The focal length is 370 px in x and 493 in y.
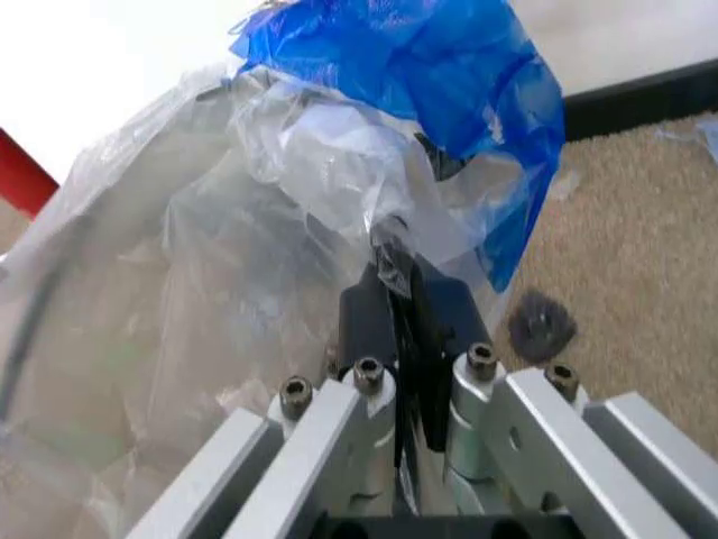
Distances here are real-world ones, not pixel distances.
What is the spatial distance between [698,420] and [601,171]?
22.2cm

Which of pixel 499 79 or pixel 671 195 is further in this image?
pixel 671 195

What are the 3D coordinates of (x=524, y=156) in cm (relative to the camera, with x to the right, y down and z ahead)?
(6.6, -3.4, 14.2)

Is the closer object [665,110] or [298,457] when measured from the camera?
[298,457]

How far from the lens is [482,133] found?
0.436 ft

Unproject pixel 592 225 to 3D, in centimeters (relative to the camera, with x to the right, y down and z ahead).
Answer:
(26.3, -4.0, 40.2)

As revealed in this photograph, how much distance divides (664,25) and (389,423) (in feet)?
1.53

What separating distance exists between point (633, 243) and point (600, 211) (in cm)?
4.3

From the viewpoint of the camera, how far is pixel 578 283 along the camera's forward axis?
38.0 cm

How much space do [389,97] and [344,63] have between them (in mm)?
18

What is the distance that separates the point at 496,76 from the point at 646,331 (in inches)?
12.34

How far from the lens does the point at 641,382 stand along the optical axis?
31.9 cm

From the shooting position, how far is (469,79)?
0.13 metres

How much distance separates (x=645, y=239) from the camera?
0.37 meters

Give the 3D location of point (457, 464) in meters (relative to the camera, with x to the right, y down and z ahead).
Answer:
(0.027, 0.038, 0.096)

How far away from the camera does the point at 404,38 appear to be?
124mm

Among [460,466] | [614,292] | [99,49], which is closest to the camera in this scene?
[460,466]

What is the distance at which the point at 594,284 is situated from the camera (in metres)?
0.37

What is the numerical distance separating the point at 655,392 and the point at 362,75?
1.123ft

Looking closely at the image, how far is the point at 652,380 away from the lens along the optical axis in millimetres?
317

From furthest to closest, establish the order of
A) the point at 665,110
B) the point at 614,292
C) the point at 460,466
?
the point at 665,110 → the point at 614,292 → the point at 460,466

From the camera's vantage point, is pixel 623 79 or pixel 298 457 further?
pixel 623 79

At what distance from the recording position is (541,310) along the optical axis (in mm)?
380
